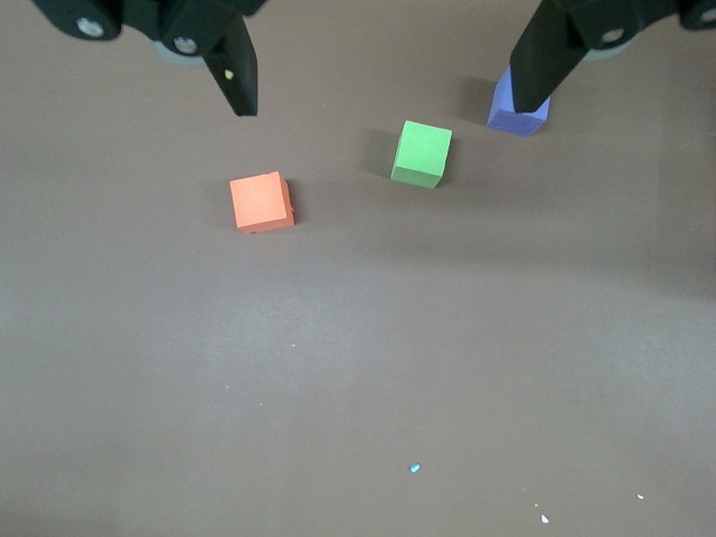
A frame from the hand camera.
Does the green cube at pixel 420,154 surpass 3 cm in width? yes
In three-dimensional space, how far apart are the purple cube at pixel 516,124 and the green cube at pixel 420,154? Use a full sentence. Between the purple cube at pixel 516,124 and the green cube at pixel 420,154, the distance is 14.5 cm.
